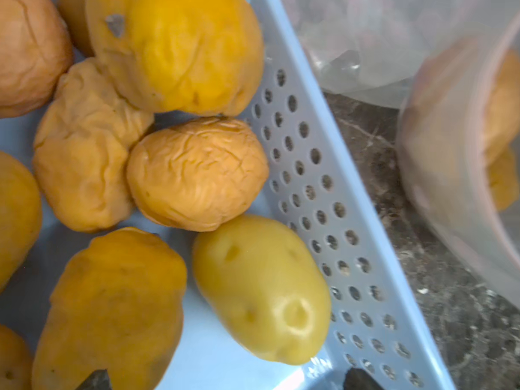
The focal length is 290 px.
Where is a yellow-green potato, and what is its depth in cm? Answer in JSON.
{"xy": [261, 283], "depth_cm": 15.0}
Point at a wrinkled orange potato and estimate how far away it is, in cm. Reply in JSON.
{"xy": [198, 165], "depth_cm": 13.6}
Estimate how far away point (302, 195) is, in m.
0.172
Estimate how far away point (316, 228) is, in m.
0.171
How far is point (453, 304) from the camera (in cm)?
24.7
